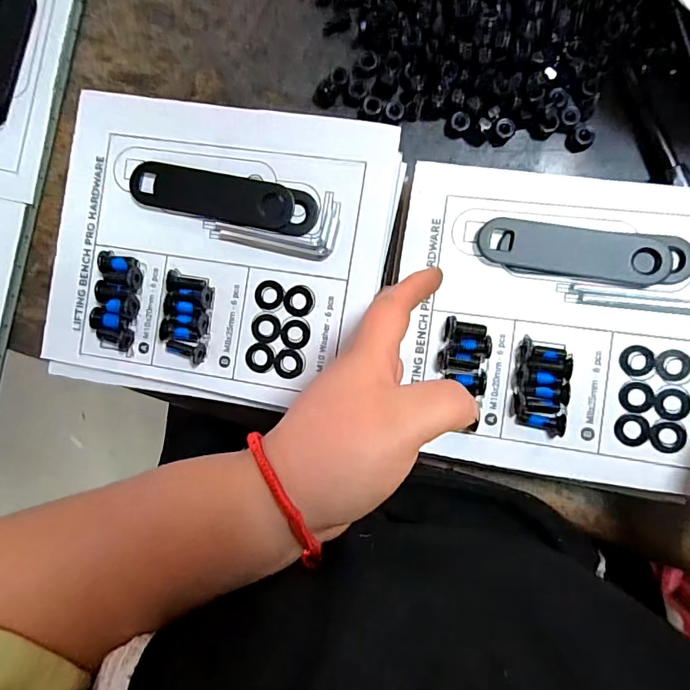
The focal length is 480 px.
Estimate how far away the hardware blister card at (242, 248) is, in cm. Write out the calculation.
Edges: (58, 225), (382, 274)
Real size across the view ≈ 22.2 cm
Size in the image = √((382 - 58)² + (274 - 225)²) = 328 px
Depth = focal length × real size / size in the image = 480 × 22.2 / 328 = 32.5 cm
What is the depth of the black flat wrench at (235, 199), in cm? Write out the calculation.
Edges: (129, 181), (319, 217)
Real size across the view ≈ 12.9 cm
Size in the image = √((319 - 129)² + (217 - 181)²) = 193 px
Depth = focal length × real size / size in the image = 480 × 12.9 / 193 = 32.1 cm
